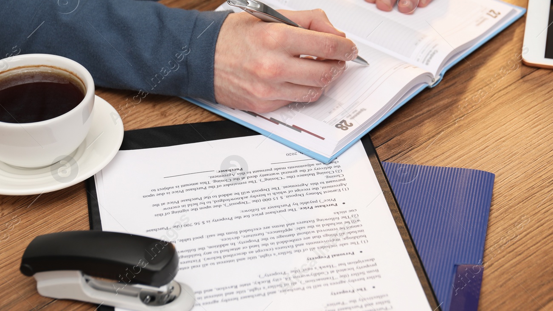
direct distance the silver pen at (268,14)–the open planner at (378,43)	126 millimeters.
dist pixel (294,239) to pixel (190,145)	120 millimeters.
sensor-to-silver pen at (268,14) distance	621 millimeters.
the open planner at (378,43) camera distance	705 millimeters.
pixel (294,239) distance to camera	548 millimeters.
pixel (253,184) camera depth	584 millimeters.
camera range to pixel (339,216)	563 millimeters.
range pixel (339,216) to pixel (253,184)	68 millimeters.
